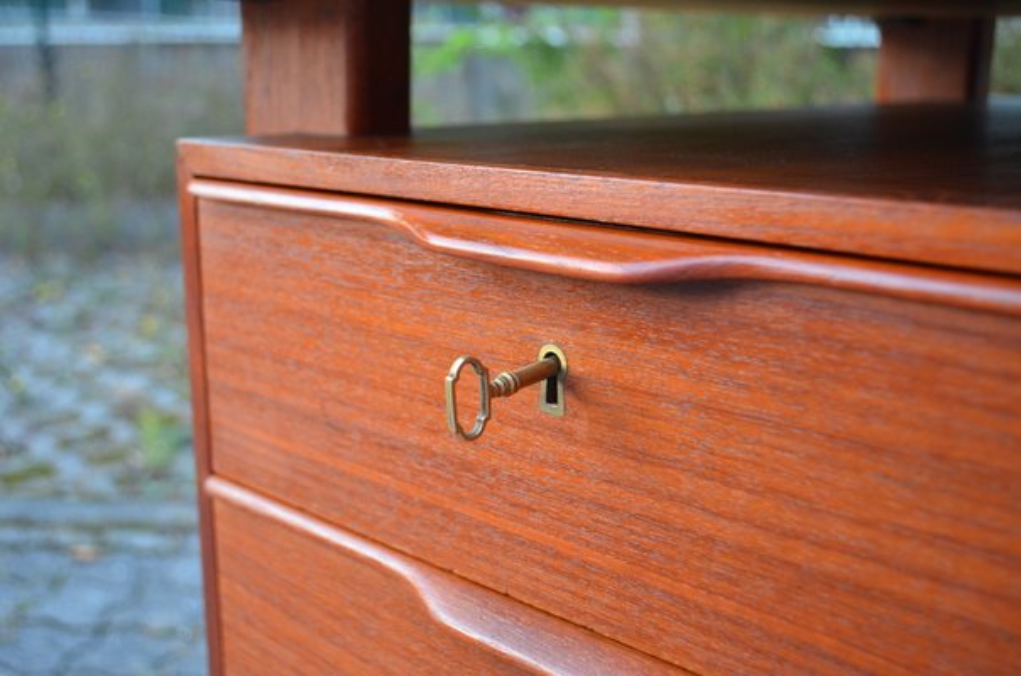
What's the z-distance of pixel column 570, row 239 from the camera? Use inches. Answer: 19.3 inches
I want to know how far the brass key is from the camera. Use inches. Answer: 19.3 inches
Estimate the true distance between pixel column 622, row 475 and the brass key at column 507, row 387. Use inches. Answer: 1.6 inches
